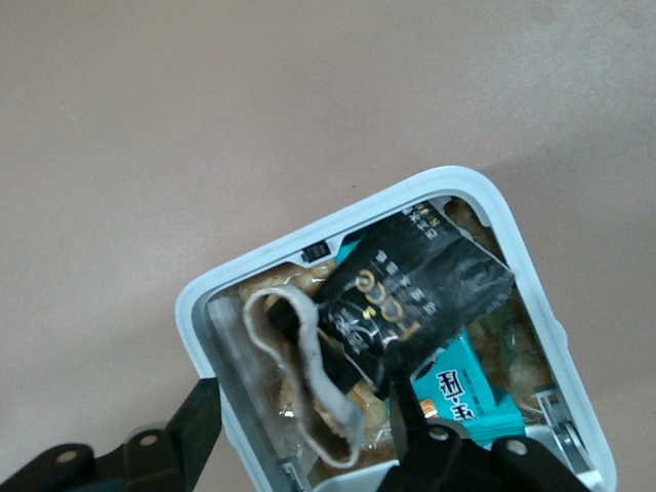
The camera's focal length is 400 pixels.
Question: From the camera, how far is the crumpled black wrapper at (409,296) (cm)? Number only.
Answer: 14.8

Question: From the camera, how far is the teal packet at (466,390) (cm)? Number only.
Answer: 16.5

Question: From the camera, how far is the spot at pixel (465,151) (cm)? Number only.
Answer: 25.4

